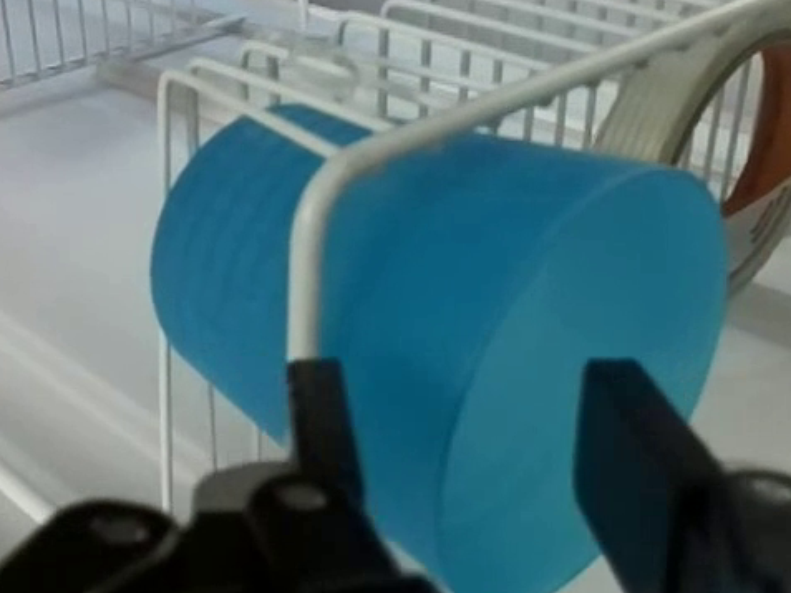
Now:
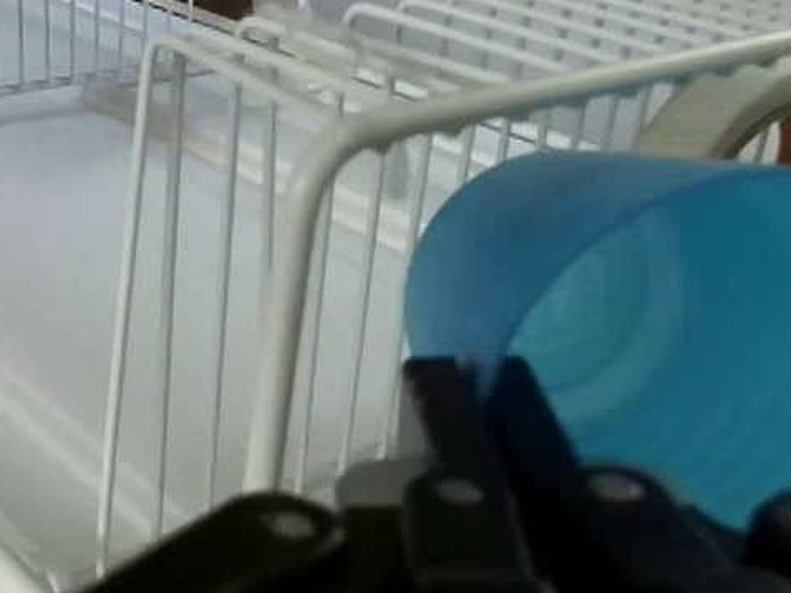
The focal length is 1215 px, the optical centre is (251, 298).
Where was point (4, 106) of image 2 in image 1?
[25, 94]
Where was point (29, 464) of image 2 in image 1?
[95, 447]
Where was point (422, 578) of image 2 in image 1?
on the gripper
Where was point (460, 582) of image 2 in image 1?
on the gripper
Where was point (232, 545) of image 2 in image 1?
on the gripper
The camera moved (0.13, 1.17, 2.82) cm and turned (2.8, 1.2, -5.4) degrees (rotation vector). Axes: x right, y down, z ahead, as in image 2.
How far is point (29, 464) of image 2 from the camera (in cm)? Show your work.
In image 1: (95, 447)
Lens distortion: small
Corrected for the turn = (95, 447) rotated by (-2.8, -1.2, 5.4) degrees = (52, 491)
Disparity in y = 491 − 464 = 27 px
Pixels from centre = 491 − 298 = 193 px
Depth = (focal length × move down − pixels from centre × move ahead) ÷ disparity = (1215 × 1.17 − 193 × 2.82) ÷ 27 = (1421.55 − 544.26) ÷ 27 = 877.29 ÷ 27 = 32.5 cm
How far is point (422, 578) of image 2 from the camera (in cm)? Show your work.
In image 1: it moves with the camera, so can't triangulate
Estimated depth ≈ 10.4 cm
